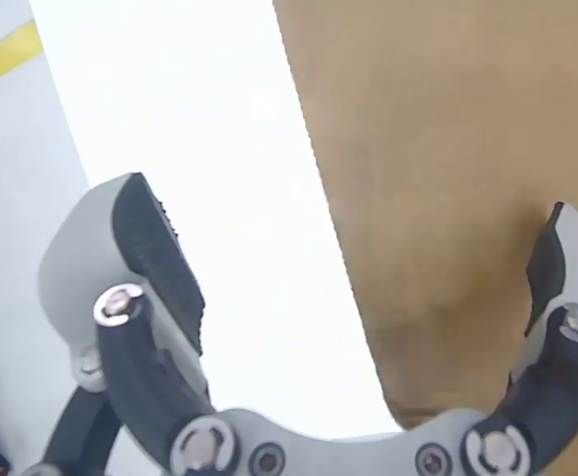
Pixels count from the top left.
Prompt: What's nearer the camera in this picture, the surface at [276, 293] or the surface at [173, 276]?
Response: The surface at [173, 276].

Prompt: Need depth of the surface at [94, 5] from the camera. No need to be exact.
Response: 0.37 metres.

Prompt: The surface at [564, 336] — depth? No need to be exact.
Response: 0.07 metres.

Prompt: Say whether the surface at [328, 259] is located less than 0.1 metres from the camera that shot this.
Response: No.

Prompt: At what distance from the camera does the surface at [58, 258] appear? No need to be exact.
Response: 0.09 metres.

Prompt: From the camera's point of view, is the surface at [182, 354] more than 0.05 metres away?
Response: Yes.

